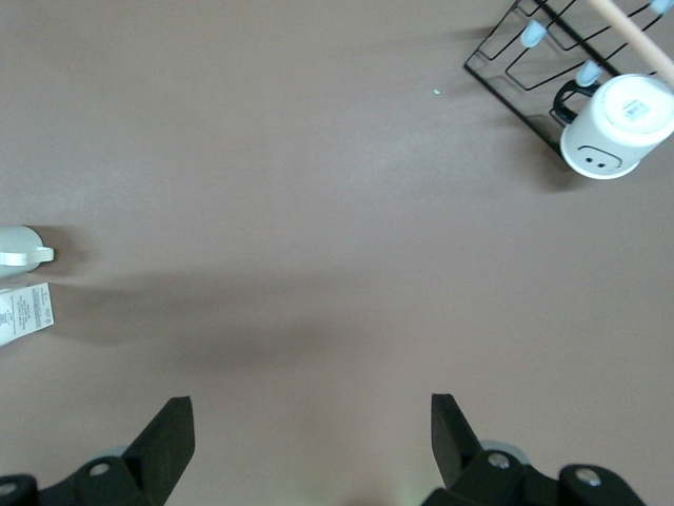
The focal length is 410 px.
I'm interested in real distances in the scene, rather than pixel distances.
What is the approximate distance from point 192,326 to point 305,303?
19.0cm

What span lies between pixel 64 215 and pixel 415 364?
0.61 metres

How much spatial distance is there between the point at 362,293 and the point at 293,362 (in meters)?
0.16

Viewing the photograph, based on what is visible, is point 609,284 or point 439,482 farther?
point 439,482

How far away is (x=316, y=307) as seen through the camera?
2.099ft

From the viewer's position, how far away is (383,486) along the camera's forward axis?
0.67 metres

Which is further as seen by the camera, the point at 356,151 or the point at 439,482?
the point at 439,482

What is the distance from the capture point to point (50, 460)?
701mm

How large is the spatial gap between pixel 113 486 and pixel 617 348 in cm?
71.6

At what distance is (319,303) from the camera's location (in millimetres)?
639

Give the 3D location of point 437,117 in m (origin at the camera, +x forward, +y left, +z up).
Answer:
(0.594, -0.143, 0.200)

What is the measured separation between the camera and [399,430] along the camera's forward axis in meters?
0.66

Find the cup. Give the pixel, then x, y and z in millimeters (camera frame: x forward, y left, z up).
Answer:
[19, 248], at (593, 470, 9)

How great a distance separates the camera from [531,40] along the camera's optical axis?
429 millimetres

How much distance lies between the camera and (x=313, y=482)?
0.68 metres

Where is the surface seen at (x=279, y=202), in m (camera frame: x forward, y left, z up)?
(0.623, 0.092, 0.079)

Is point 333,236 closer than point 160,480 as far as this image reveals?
No

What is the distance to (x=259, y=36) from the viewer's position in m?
0.59
